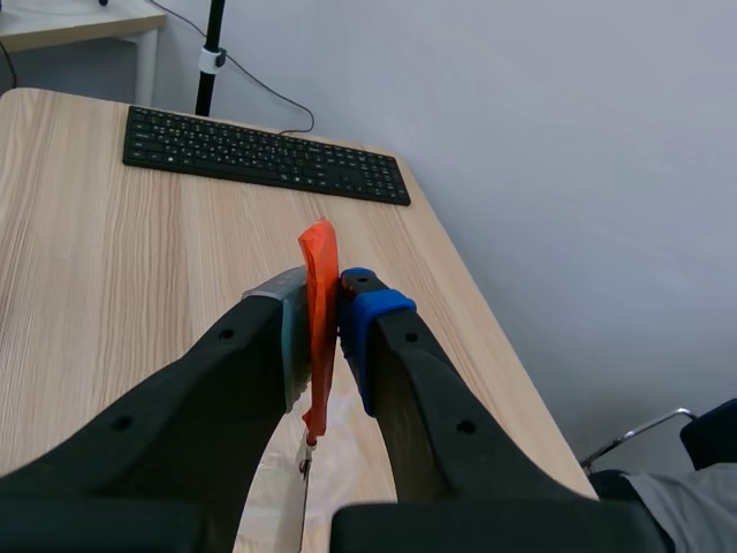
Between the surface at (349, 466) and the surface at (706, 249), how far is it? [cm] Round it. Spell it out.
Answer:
sixty-eight centimetres
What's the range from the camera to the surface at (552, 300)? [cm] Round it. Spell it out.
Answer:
eighty-eight centimetres
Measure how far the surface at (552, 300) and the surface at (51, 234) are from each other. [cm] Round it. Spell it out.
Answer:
eighty-one centimetres
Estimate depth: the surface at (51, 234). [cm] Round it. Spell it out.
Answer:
forty-five centimetres
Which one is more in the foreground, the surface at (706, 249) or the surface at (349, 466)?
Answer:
the surface at (349, 466)
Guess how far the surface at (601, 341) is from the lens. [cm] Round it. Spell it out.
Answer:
eighty-nine centimetres
